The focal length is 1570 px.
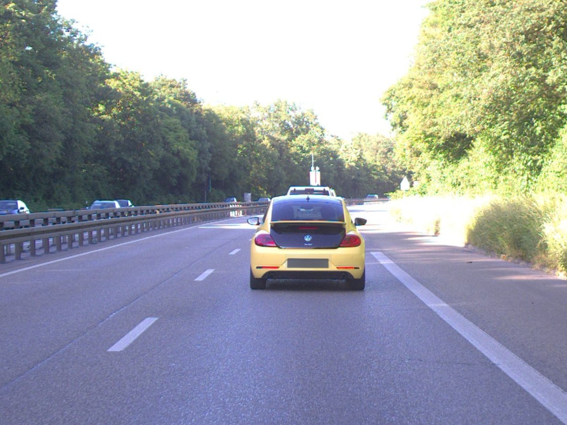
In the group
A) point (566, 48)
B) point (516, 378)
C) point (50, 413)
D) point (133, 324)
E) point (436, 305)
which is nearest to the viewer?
point (50, 413)

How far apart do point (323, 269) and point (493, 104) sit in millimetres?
31928

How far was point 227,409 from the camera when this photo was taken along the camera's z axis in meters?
10.9

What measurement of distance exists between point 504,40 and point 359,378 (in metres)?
41.8

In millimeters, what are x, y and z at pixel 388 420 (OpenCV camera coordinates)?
(707, 1386, 10504)

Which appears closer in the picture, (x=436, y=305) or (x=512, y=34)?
(x=436, y=305)

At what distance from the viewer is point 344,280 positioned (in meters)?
22.8

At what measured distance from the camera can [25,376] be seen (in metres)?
13.1

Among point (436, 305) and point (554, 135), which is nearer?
point (436, 305)

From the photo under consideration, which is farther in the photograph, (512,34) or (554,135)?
(554,135)

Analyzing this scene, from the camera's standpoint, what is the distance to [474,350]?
50.0 feet

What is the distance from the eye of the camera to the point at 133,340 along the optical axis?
627 inches

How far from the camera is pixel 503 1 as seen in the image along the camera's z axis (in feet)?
198

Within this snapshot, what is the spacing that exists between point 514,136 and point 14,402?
56.4 metres

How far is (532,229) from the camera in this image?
115 ft

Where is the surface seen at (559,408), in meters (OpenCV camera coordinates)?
(1.96, 1.39, 11.11)

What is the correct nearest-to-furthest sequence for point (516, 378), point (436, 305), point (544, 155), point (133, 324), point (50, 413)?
point (50, 413), point (516, 378), point (133, 324), point (436, 305), point (544, 155)

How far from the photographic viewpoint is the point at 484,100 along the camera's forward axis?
5373 cm

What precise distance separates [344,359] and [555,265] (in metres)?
18.3

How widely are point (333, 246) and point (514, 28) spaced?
29.8m

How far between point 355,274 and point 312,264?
2.08ft

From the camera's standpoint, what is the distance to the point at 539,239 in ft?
112

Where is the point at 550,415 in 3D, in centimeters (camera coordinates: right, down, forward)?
(184, 139, 1076)
